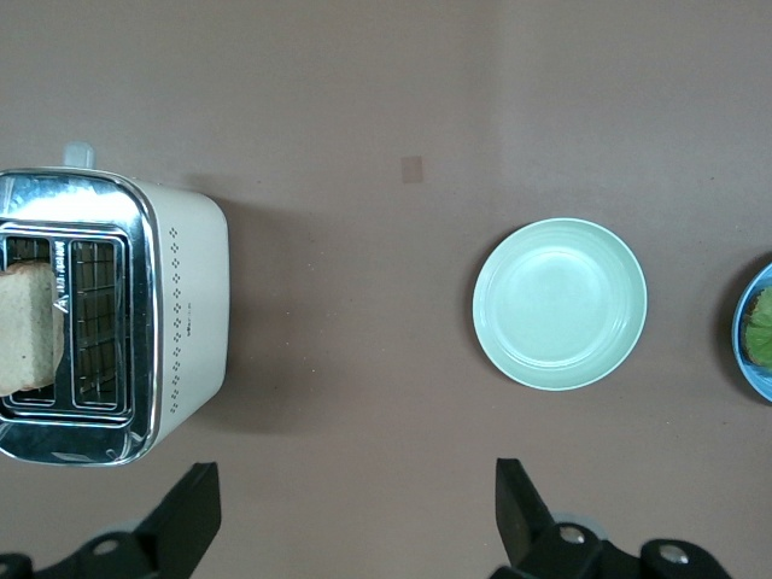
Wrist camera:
**Question:** Which way must you shift to be aligned with the toaster at (182, 327): left or right?
**Answer:** Left

**Question:** distance camera the toaster at (182, 327)
(in millimetres)
**Answer:** 420mm

